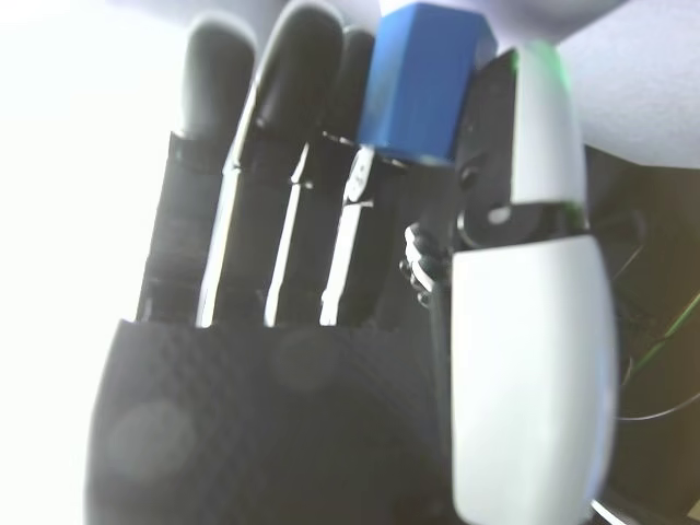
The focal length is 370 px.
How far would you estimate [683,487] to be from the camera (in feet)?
3.23

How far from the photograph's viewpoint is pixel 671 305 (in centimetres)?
78.7

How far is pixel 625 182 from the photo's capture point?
2.550 feet

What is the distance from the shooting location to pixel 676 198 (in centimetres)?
73.7
